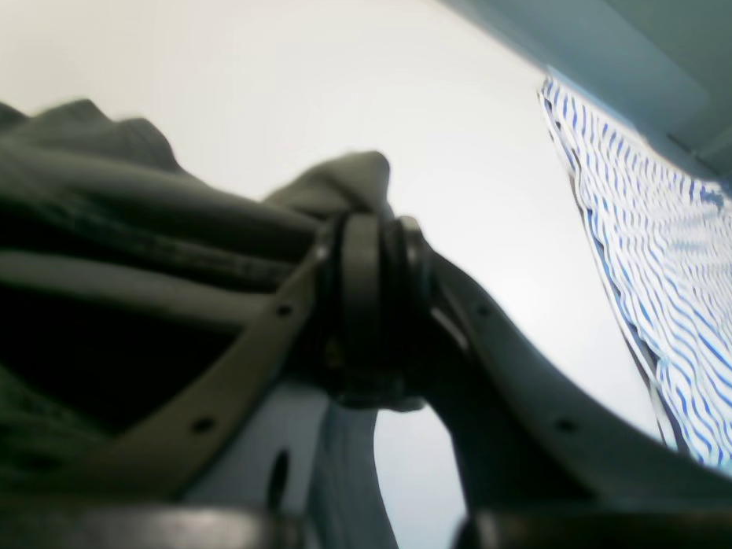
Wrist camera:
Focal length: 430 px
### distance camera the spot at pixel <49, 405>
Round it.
About 15 centimeters

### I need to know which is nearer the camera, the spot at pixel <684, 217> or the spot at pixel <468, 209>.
The spot at pixel <468, 209>

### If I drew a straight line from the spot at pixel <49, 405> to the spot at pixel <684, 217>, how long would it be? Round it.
About 81 centimeters

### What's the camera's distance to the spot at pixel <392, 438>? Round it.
About 24 centimeters

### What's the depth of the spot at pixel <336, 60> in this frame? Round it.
About 39 centimeters

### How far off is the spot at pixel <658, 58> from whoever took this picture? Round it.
About 74 centimeters

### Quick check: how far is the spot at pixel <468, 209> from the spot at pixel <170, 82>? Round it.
About 25 centimeters

